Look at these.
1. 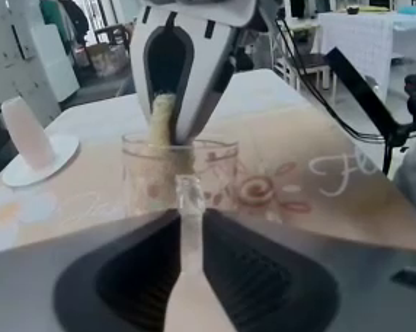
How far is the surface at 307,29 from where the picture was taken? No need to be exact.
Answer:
191 cm
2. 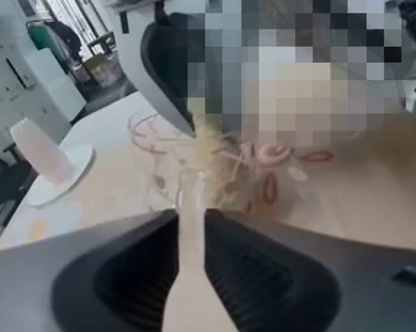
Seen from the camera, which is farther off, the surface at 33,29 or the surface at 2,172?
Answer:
the surface at 33,29
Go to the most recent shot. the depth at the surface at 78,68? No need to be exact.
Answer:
272 cm
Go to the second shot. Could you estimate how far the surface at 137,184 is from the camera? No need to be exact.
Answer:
28 cm
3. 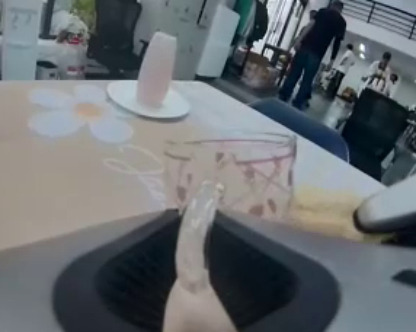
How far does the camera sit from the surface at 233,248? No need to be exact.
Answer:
9 cm
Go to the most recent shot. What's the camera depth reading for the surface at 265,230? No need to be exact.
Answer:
9 cm
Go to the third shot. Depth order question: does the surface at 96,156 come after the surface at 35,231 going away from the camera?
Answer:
yes
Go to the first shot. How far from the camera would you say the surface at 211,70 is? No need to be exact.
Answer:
14 cm
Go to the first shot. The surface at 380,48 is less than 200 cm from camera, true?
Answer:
yes
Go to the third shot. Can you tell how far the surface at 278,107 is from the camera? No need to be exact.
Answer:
59 cm
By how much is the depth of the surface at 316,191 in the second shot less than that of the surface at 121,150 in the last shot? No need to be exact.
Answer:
7 cm
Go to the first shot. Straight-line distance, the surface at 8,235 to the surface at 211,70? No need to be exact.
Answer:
32 cm
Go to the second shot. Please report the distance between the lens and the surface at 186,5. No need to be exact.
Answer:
10 cm
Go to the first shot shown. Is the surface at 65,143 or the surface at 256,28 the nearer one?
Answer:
the surface at 256,28
